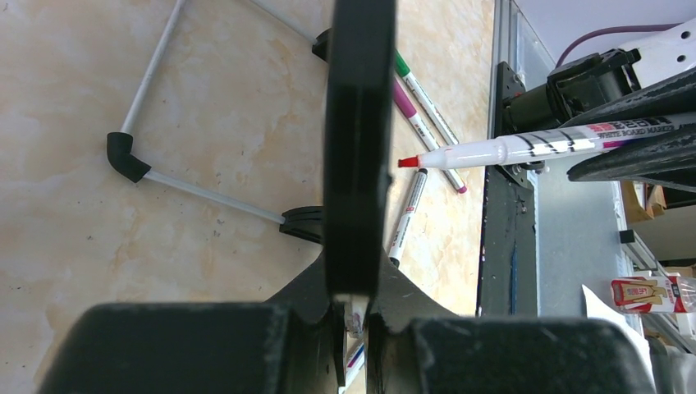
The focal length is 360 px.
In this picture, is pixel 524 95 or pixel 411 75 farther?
pixel 524 95

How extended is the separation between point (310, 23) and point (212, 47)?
0.097 metres

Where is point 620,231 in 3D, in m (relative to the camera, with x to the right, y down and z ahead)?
(0.584, 0.076, 0.769)

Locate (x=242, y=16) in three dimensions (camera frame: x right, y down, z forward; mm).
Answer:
(-78, -127, 247)

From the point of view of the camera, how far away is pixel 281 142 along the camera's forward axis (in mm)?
243

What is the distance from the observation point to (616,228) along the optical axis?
0.766m

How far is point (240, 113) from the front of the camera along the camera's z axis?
8.97 inches

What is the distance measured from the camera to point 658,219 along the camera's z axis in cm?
333.4

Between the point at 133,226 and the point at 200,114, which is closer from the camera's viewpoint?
the point at 133,226

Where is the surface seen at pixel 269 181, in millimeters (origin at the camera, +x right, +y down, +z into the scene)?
(-55, -10, 230)

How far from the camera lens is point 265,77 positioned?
24.7 cm

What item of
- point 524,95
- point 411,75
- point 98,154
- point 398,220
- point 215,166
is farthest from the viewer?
point 524,95

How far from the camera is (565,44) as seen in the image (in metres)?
0.717

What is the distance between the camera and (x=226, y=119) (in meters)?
0.220

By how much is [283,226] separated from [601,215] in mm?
727

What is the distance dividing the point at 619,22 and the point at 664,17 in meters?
0.067

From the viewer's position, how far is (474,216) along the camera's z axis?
0.390 metres

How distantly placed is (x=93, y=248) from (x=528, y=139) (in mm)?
188

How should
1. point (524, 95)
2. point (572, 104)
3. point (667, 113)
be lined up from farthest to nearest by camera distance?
point (524, 95), point (572, 104), point (667, 113)

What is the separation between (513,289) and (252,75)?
1.157ft

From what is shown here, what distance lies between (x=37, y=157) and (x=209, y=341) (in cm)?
17.4

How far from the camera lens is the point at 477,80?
1.579 feet

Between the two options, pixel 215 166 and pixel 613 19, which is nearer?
pixel 215 166
